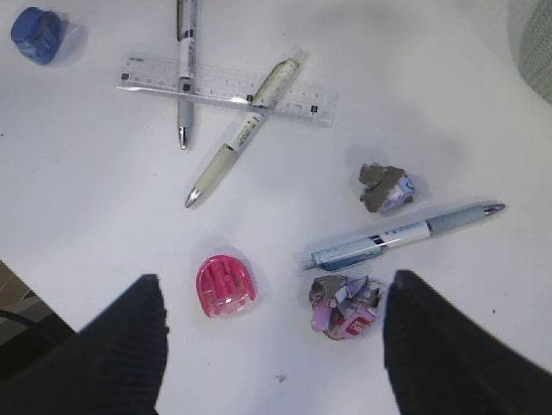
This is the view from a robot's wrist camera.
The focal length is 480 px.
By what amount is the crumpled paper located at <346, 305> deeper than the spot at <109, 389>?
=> 9.5 in
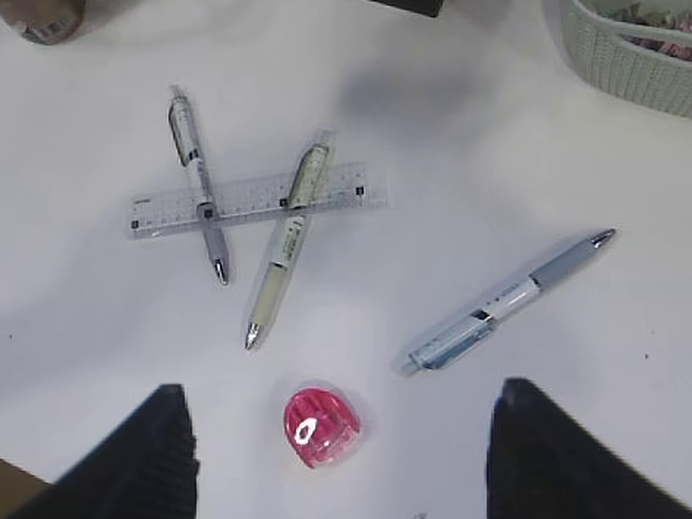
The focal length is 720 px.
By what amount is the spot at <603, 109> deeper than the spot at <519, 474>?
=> 13.4 in
